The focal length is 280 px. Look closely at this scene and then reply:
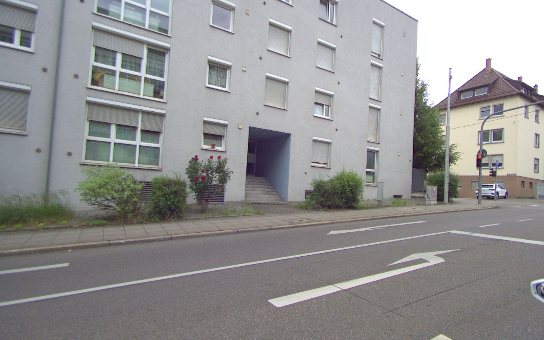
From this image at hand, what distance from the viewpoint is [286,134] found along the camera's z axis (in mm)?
15185

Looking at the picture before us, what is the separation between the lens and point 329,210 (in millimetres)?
12326

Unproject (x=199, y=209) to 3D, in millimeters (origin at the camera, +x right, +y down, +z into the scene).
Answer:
(-2893, 1413, 10860)

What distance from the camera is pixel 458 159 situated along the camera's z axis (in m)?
35.8

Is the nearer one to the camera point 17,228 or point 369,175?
point 17,228

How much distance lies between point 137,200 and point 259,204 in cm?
548

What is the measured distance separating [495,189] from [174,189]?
108 ft

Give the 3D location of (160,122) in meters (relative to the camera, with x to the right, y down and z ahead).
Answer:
(-4.80, -2.01, 11.80)

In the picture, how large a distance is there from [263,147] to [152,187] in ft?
29.7

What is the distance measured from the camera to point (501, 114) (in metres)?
32.2

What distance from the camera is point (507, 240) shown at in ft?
21.9

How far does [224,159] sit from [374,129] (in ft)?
35.6

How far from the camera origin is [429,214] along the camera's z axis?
12.3 metres

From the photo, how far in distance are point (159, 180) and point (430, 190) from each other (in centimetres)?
1521

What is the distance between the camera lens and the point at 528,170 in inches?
1302

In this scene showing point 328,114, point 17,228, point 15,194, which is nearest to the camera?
point 17,228

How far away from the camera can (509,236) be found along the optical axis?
283 inches

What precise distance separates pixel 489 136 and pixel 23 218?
41.6 meters

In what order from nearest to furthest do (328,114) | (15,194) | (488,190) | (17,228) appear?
(17,228) < (15,194) < (328,114) < (488,190)

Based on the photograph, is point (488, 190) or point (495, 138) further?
point (495, 138)

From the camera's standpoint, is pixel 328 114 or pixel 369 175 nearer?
pixel 328 114

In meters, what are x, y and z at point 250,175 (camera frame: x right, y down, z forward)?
(-1.37, 0.22, 16.49)

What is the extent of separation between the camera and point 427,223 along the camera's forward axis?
9412 mm
